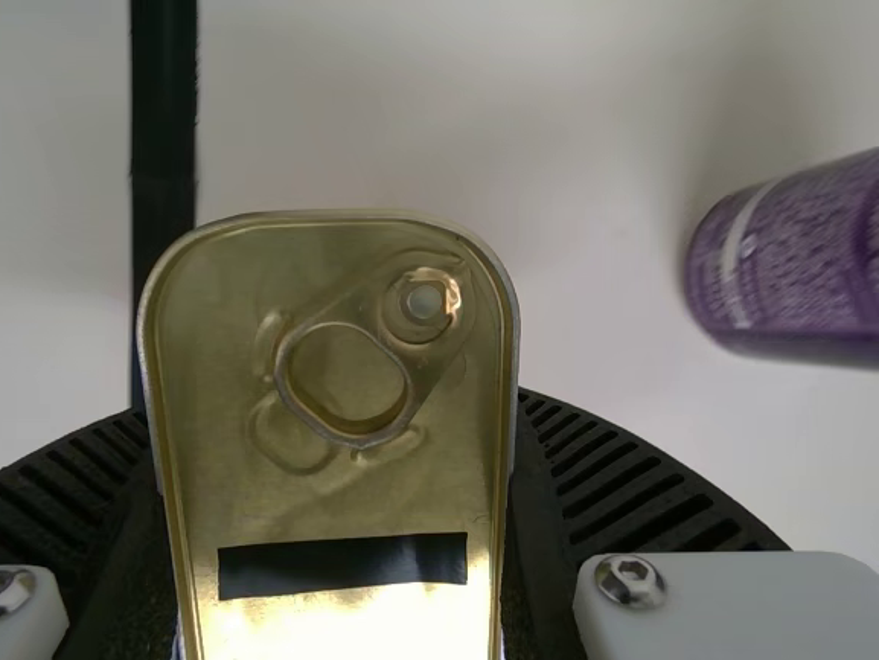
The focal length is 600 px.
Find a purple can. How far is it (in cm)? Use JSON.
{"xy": [795, 269], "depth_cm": 14.7}
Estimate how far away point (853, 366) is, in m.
0.146
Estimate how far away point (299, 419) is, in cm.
8.7
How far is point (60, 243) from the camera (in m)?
0.172
